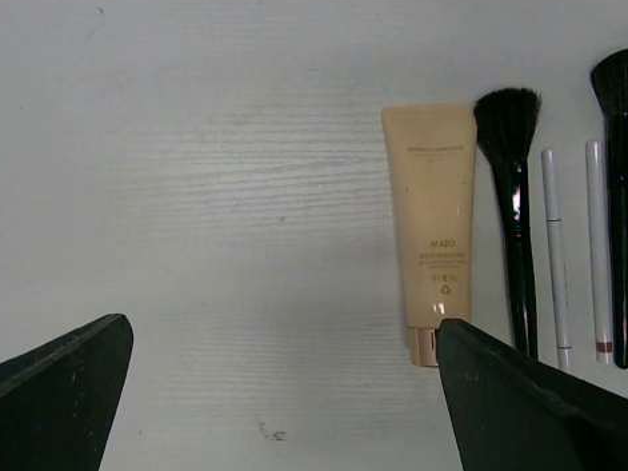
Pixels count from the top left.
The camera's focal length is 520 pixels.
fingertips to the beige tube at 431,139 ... 18 cm
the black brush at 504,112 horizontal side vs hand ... Right
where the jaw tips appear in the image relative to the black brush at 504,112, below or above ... Below
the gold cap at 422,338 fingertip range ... 15 cm
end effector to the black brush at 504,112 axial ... 16 cm
